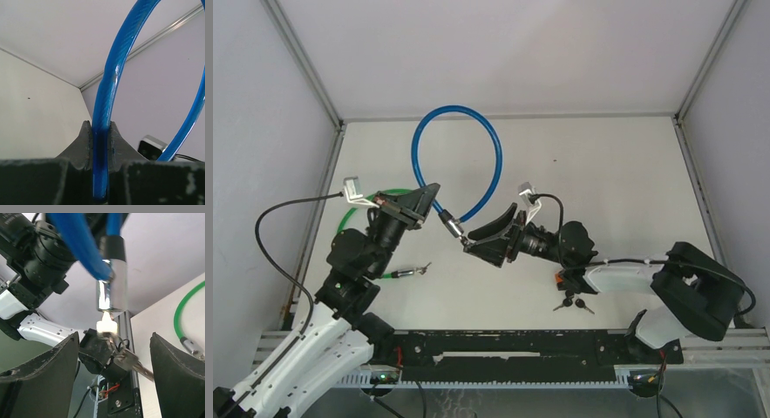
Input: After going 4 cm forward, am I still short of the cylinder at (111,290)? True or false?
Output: false
